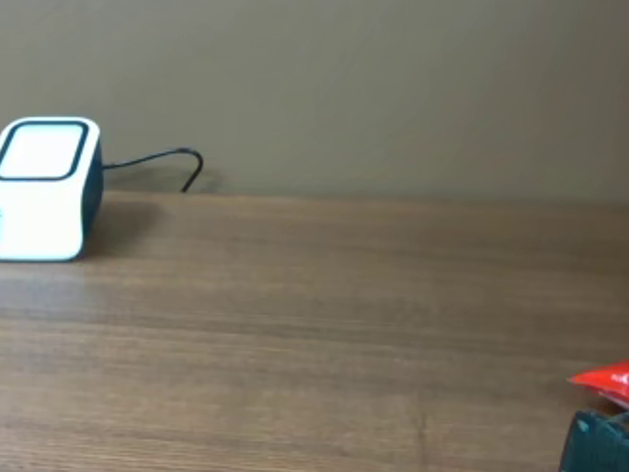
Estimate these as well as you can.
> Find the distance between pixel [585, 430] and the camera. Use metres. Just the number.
0.093
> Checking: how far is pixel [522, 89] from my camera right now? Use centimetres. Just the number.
59.1
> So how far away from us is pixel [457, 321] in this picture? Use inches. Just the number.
17.6
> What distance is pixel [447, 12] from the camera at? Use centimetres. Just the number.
56.0
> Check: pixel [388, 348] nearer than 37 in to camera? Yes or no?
Yes.
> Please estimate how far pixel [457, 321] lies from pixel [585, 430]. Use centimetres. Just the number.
36.0
